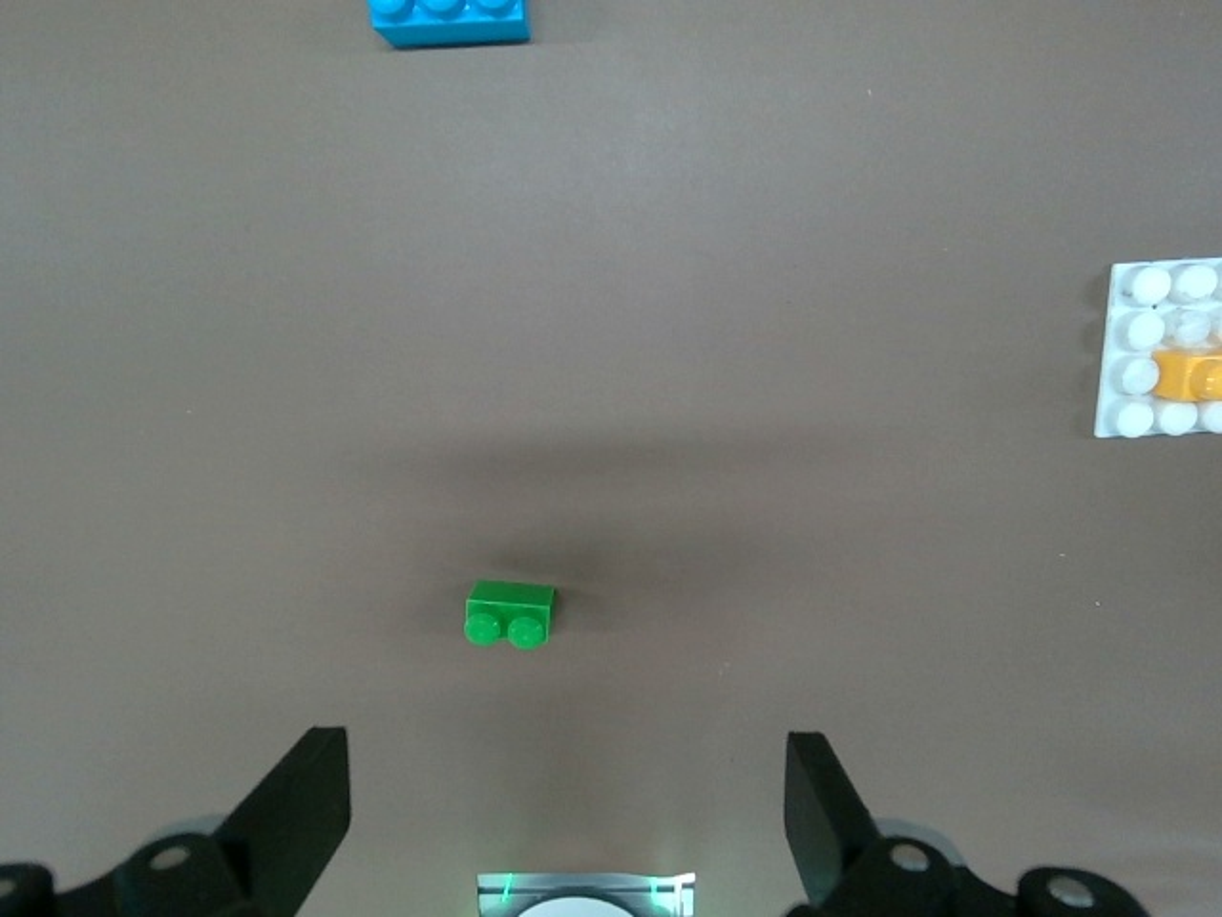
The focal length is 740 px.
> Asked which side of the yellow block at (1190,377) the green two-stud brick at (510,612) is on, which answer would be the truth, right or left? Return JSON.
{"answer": "left"}
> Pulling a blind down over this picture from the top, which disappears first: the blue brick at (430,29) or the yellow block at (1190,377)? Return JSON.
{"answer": "the blue brick"}
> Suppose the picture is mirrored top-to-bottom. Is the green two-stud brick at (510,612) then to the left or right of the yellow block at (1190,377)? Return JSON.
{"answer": "left"}
